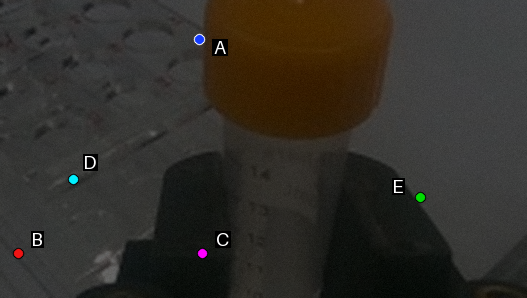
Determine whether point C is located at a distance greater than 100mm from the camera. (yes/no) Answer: No.
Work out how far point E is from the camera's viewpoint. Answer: 256mm.
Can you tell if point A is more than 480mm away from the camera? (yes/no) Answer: No.
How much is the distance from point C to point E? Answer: 196mm.
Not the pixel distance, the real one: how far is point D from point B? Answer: 87mm.
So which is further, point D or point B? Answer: Point B.
